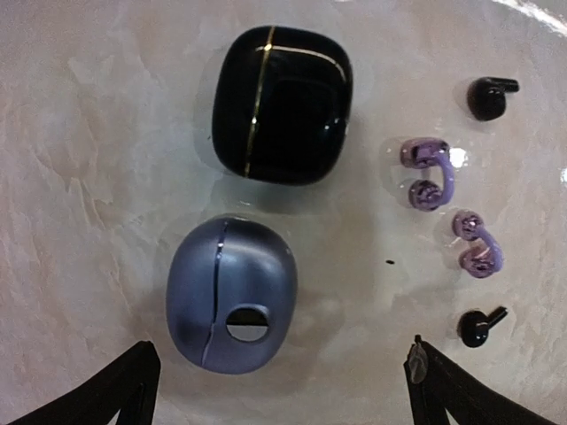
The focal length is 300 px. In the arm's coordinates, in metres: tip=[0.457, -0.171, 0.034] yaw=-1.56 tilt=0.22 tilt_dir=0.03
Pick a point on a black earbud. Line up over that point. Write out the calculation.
Black earbud: pixel (485, 96)
Going straight down, the gripper lands at: (282, 345)
Offset right in the image ≈ 0.083 m
Offset up in the image ≈ 0.094 m
Image right, in the arm's axes = (cos(yaw), sin(yaw)) = (cos(-1.56), sin(-1.56)) = (0.011, -1.000)
Image up, in the arm's axes = (-sin(yaw), cos(yaw)) = (1.000, 0.011)
Move = offset right * image right + offset up * image up = 0.083 * (0.011, -1.000) + 0.094 * (1.000, 0.011) = (0.095, -0.082) m
New position = tip + move = (0.457, -0.171) + (0.095, -0.082) = (0.552, -0.253) m
Length of the move = sqrt(0.095^2 + (-0.082)^2) = 0.125 m
Lined up before the move (within 0.02 m)? 0.125 >= 0.02, so no
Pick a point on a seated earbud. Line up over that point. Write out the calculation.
Seated earbud: pixel (423, 152)
Going straight down, the gripper lands at: (282, 345)
Offset right in the image ≈ 0.051 m
Offset up in the image ≈ 0.069 m
Image right, in the arm's axes = (cos(yaw), sin(yaw)) = (cos(-1.56), sin(-1.56)) = (0.011, -1.000)
Image up, in the arm's axes = (-sin(yaw), cos(yaw)) = (1.000, 0.011)
Move = offset right * image right + offset up * image up = 0.051 * (0.011, -1.000) + 0.069 * (1.000, 0.011) = (0.070, -0.050) m
New position = tip + move = (0.457, -0.171) + (0.070, -0.050) = (0.527, -0.221) m
Length of the move = sqrt(0.070^2 + (-0.050)^2) = 0.086 m
Lined up before the move (within 0.02 m)? 0.086 >= 0.02, so no
